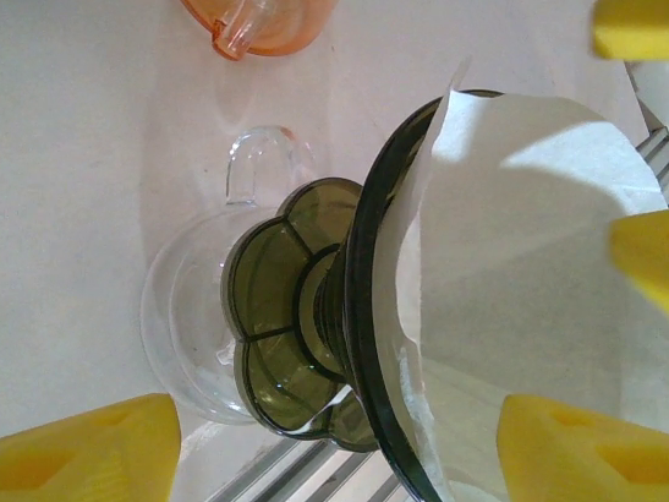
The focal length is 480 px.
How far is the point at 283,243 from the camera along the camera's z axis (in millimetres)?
161

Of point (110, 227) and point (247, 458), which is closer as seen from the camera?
point (110, 227)

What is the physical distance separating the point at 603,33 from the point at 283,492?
0.25 metres

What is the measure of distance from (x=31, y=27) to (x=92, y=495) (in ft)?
0.74

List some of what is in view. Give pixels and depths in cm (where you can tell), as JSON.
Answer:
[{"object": "clear glass server", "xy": [186, 315]}, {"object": "white coffee filter", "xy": [527, 254], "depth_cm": 11.7}, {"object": "dark green dripper", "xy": [308, 315], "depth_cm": 16.1}]

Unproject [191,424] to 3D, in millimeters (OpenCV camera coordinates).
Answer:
(-69, 84, 233)

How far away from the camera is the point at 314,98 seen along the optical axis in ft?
0.98

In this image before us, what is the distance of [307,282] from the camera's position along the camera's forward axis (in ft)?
0.53

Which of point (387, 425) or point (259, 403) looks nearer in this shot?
point (387, 425)

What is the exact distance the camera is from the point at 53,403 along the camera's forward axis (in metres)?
0.20

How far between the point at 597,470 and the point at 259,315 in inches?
4.22

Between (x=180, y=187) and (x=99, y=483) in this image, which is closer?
(x=99, y=483)

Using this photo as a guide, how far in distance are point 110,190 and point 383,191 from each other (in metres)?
0.18

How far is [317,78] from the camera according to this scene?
0.994 ft

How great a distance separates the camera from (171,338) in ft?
0.76

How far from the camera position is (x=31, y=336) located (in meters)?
0.20

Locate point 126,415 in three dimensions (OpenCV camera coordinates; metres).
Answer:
(-0.035, 0.028, 0.081)

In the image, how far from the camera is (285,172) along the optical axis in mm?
281
